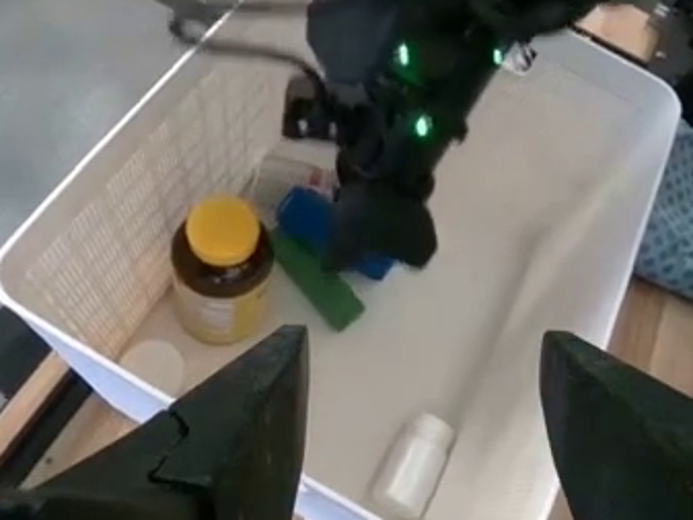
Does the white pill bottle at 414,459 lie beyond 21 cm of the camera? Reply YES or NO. YES
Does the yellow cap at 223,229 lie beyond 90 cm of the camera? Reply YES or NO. NO
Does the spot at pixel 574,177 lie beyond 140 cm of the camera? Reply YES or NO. NO
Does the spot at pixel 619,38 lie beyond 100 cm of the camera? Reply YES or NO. NO
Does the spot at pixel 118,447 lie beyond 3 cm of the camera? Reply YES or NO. YES
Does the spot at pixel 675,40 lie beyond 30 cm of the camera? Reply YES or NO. YES
